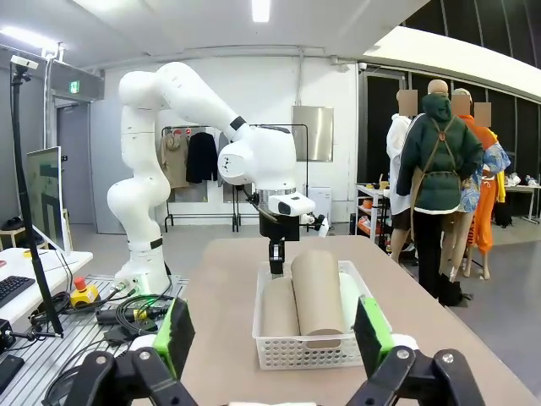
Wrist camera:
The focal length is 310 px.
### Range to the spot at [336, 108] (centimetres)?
About 398.4 centimetres

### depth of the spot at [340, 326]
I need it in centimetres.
About 42.4 centimetres

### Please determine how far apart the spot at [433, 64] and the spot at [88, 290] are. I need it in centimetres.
About 461.2 centimetres

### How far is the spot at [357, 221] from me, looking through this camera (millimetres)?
About 3402 millimetres

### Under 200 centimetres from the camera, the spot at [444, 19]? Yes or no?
No

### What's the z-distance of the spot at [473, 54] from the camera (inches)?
About 138.3 inches

